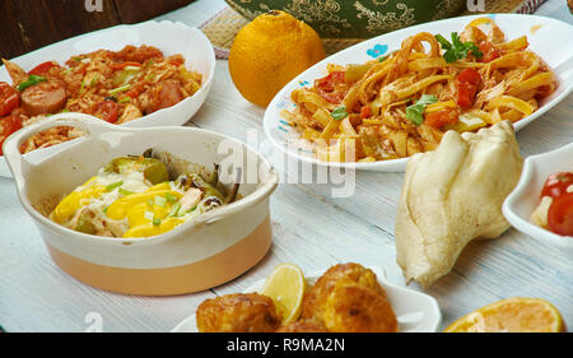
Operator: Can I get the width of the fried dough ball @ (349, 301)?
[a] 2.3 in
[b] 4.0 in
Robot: a
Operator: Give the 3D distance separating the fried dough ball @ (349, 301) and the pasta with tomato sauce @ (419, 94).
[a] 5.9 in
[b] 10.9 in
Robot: b
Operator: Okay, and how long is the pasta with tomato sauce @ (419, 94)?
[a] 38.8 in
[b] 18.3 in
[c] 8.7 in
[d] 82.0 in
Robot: c
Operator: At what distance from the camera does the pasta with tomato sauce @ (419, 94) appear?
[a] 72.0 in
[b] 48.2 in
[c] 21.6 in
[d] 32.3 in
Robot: d
